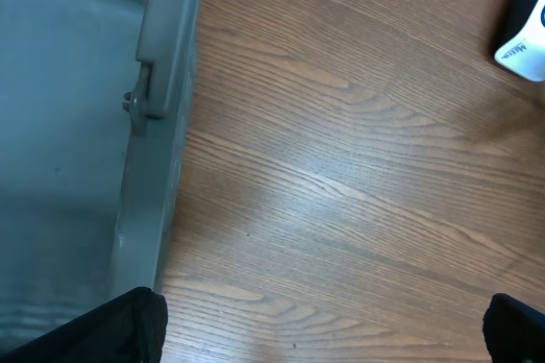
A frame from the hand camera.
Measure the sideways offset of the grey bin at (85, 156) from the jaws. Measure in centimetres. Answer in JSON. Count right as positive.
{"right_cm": -25.3}

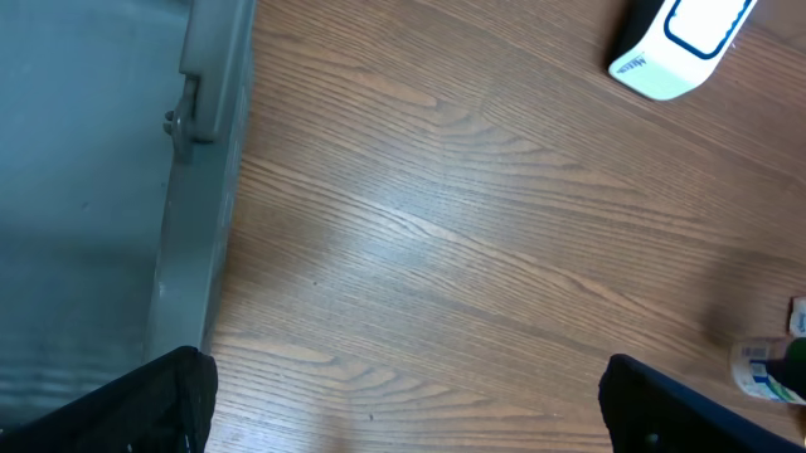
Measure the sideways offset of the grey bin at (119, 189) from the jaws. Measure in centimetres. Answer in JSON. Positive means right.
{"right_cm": -25.3}

